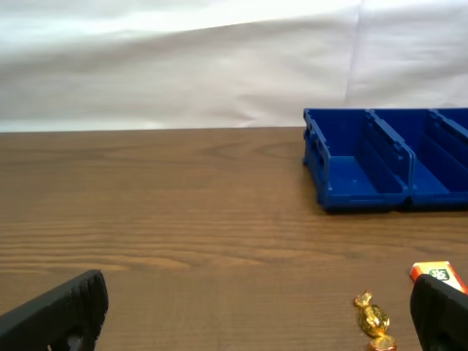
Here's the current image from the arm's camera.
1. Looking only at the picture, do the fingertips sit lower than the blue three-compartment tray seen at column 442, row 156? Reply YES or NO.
YES
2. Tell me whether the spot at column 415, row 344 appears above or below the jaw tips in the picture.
below
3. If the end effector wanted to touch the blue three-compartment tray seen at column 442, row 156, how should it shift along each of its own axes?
24.5 centimetres right, then 9.9 centimetres down, then 35.5 centimetres forward
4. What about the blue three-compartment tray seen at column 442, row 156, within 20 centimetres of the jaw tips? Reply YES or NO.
NO
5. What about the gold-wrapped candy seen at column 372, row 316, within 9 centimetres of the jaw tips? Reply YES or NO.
NO
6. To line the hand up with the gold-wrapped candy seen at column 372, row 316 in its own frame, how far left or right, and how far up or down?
9.2 centimetres right, then 14.5 centimetres down
